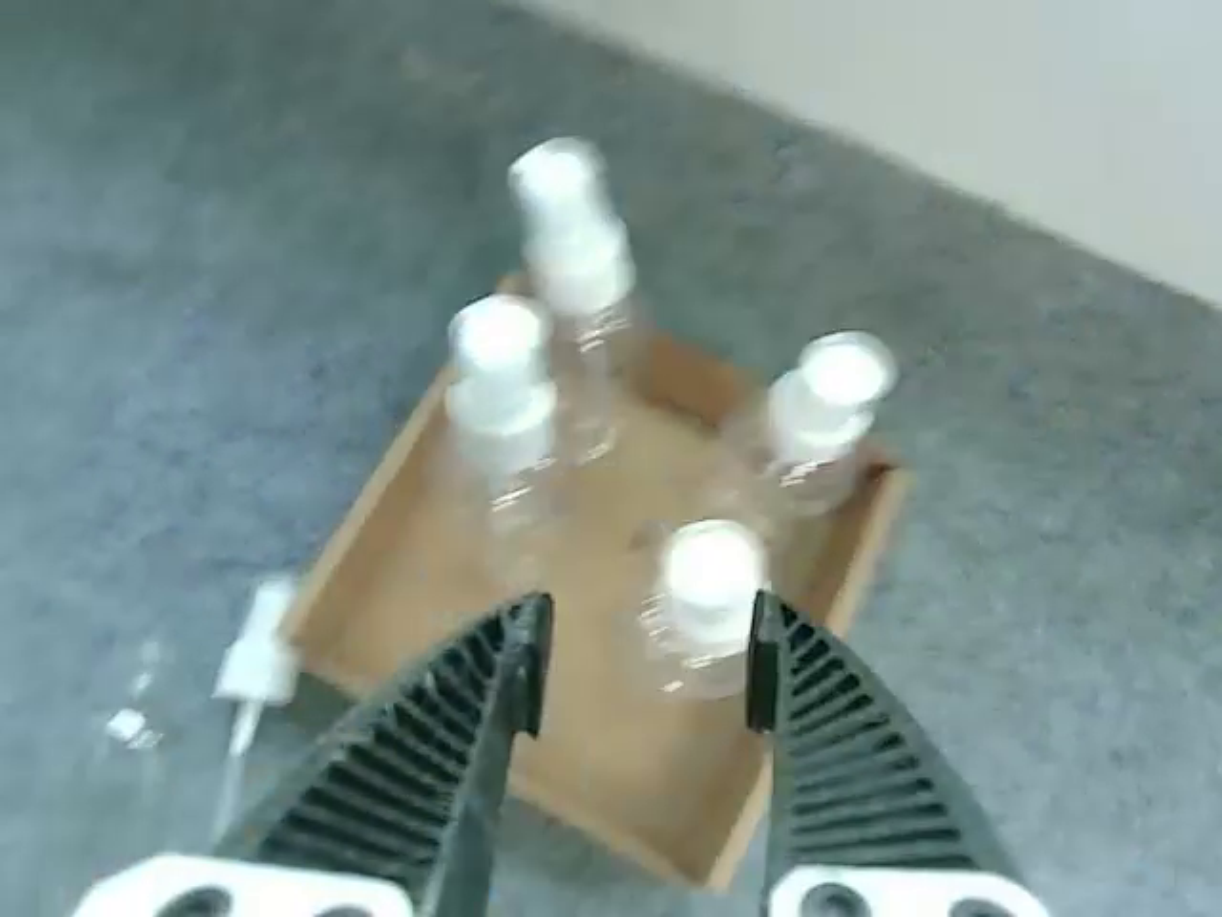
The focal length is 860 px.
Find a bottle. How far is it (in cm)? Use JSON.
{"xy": [503, 392], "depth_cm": 18.7}
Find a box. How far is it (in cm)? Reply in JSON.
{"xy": [659, 774], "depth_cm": 29.2}
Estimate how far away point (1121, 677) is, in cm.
31.6
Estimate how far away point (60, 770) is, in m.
0.278
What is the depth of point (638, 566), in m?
0.313
